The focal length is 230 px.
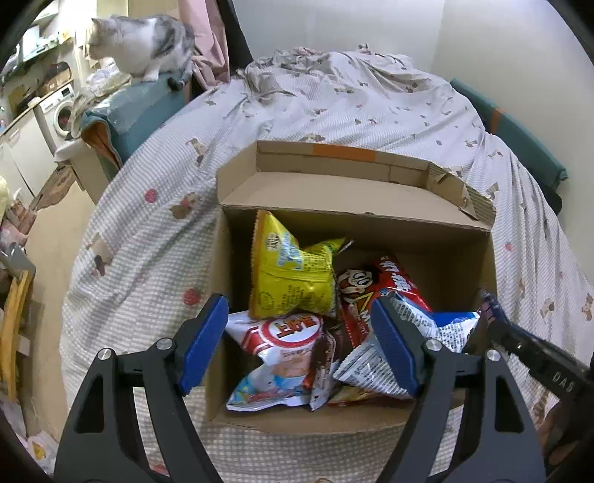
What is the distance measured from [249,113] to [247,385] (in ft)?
2.261

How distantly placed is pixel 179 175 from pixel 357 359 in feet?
1.272

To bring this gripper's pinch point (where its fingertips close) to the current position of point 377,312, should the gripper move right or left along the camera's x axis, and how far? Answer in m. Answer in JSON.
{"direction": "right", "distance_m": 0.038}

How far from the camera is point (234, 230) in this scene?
0.212 m

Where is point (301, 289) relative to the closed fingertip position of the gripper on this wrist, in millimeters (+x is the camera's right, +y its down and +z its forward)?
(2, 4, 39)

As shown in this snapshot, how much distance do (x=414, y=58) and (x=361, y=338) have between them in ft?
5.805

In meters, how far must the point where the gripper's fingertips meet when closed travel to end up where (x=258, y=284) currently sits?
0.057

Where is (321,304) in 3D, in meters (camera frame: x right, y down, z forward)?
(0.020, 0.056, 0.189)

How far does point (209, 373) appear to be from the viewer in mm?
142

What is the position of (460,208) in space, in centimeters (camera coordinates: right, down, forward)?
(20.7, -3.8, 23.8)

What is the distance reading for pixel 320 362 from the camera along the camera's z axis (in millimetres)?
180

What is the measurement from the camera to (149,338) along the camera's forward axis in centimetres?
21.9

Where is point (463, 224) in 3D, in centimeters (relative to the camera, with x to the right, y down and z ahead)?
(16.5, -1.4, 18.6)

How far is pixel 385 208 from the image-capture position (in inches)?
7.81

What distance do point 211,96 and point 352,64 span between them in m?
0.697

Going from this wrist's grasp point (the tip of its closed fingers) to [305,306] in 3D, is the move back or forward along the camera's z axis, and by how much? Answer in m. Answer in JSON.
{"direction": "forward", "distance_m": 0.055}

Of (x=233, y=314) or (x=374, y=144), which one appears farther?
(x=374, y=144)

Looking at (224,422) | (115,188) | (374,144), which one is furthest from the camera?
(374,144)

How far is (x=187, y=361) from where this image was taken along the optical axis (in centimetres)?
6.5

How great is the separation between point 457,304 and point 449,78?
161.6cm

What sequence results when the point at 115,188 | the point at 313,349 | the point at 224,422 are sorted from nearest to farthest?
the point at 224,422, the point at 313,349, the point at 115,188

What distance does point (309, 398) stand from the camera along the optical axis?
0.177 metres

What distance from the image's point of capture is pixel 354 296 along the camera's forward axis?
0.695ft

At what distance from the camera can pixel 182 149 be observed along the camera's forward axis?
375 mm

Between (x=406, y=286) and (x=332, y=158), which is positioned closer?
(x=406, y=286)

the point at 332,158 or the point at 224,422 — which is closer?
the point at 224,422

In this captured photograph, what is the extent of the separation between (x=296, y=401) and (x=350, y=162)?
1.058 feet
